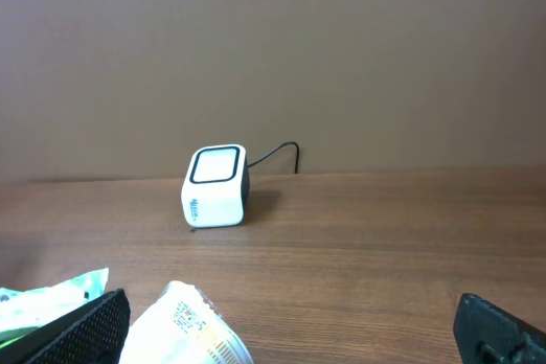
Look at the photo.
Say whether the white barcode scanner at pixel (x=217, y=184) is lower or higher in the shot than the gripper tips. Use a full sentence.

The white barcode scanner at pixel (x=217, y=184) is higher in the shot.

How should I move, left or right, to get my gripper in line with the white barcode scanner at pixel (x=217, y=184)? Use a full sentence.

Relative to the end effector, the white barcode scanner at pixel (x=217, y=184) falls on the left.

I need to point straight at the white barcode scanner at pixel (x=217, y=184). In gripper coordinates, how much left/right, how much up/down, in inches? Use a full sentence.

The alignment correction needed for the white barcode scanner at pixel (x=217, y=184) in gripper coordinates is 4.4 in to the left and 5.2 in down.

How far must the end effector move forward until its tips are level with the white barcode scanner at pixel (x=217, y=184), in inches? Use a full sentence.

Projected onto the approach axis, the distance from the fingertips to the white barcode scanner at pixel (x=217, y=184) comes to 14.7 in.

